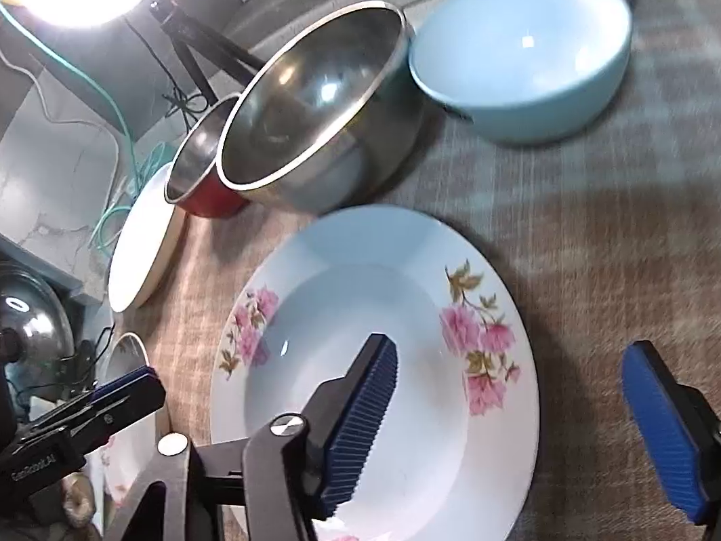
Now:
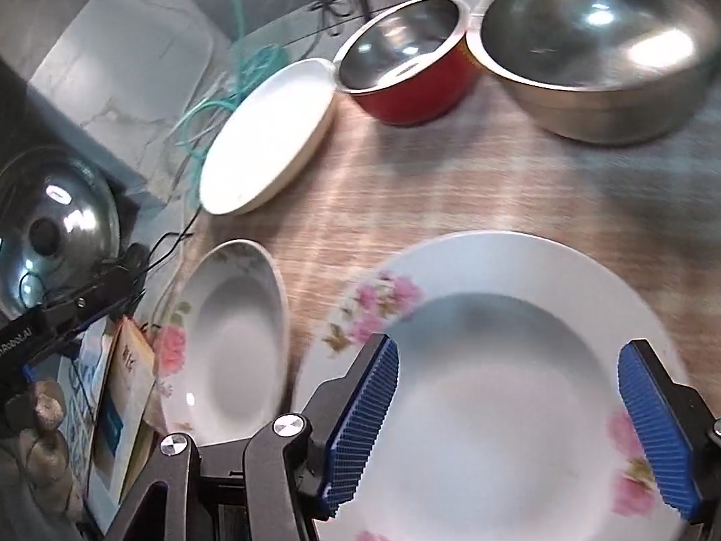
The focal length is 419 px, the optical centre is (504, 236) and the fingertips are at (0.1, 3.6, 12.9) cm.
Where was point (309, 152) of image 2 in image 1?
[169, 251]
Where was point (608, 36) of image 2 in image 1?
[339, 103]
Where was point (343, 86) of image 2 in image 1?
[168, 197]
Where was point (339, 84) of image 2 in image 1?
[166, 195]
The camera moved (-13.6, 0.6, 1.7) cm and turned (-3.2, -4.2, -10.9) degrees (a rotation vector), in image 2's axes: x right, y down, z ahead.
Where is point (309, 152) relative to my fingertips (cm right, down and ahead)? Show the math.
Match in image 1: (169, 251)
Lens distortion: too large to triangulate
Depth ≈ 30.8 cm
Right of the camera ≈ -15.8 cm
Down from the camera ≈ -6.8 cm
From the fingertips = (right, down, depth) - fingertips = (-15.8, -6.8, 30.8) - (0.1, 3.6, 12.9) = (-15.9, -10.4, 17.9) cm
Between the fingers? no
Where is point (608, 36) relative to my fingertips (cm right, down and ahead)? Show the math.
Match in image 1: (339, 103)
Lens distortion: too large to triangulate
Depth ≈ 24.0 cm
Right of the camera ≈ 6.7 cm
Down from the camera ≈ -12.8 cm
From the fingertips = (right, down, depth) - fingertips = (6.7, -12.8, 24.0) - (0.1, 3.6, 12.9) = (6.6, -16.4, 11.1) cm
Between the fingers? no
